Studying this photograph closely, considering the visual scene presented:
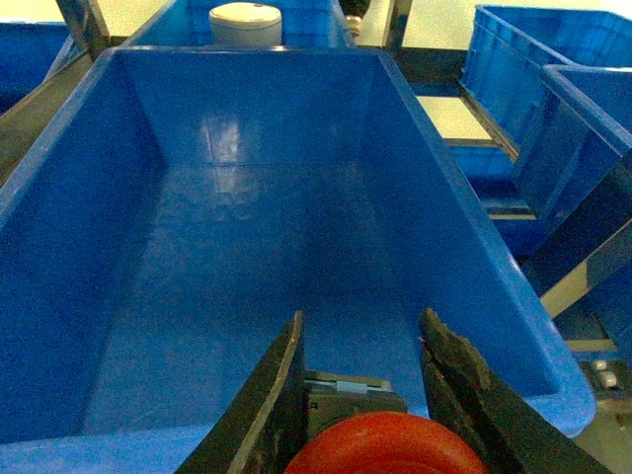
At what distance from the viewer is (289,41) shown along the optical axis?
892 millimetres

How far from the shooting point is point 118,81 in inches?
18.73

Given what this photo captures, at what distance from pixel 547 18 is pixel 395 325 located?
2.882 feet

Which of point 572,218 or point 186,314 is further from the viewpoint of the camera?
point 186,314

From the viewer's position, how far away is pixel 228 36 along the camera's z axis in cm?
77.8

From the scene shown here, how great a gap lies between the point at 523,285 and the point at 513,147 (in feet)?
1.898

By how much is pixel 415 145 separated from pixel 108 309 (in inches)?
13.93

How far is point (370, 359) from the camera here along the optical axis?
394 millimetres

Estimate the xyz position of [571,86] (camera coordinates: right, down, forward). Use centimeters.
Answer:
(30.7, -19.8, 49.1)

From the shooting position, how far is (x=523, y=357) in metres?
0.233

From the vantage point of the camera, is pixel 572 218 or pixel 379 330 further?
pixel 379 330

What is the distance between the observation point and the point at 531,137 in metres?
0.581

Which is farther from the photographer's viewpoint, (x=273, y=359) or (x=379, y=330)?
(x=379, y=330)

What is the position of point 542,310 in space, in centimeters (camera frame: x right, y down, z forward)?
(13.1, 3.9, 23.8)

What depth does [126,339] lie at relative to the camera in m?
0.399

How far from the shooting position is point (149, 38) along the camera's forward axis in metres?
0.617

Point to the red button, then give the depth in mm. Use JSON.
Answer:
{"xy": [385, 449], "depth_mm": 63}

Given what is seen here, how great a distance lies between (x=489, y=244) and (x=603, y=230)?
0.082 meters
